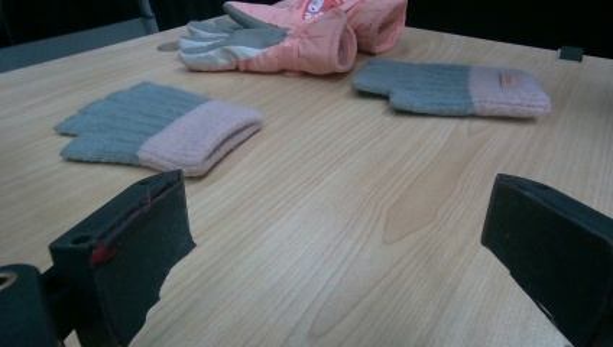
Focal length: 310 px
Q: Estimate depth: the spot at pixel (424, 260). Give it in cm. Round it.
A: 15
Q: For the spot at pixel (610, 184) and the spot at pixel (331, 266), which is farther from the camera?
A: spot at pixel (610, 184)
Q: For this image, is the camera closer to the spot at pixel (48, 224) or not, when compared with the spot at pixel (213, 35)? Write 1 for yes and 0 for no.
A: 1
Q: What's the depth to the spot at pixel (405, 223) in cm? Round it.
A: 17
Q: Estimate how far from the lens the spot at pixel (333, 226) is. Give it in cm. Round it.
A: 17
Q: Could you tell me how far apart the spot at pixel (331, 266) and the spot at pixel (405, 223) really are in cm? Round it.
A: 5
